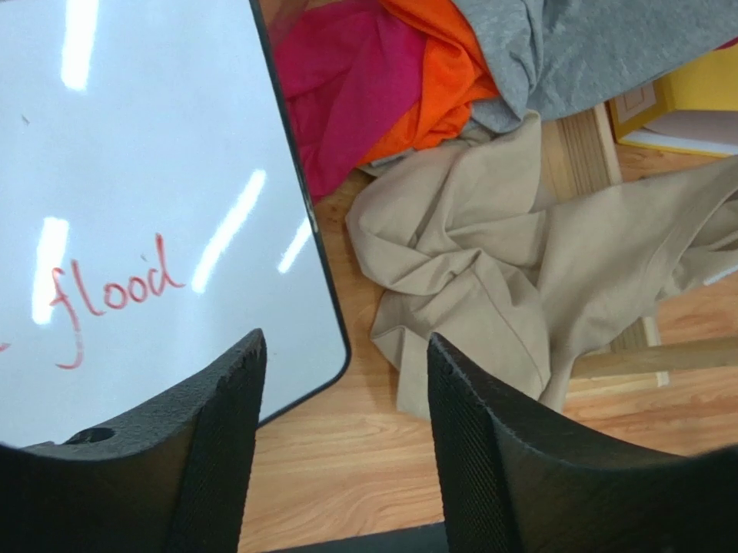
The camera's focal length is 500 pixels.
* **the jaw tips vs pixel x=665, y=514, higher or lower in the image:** higher
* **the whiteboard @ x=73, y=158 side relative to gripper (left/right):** left
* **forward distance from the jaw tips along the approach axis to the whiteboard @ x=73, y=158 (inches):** 5.2
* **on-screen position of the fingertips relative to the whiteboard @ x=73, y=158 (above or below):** below
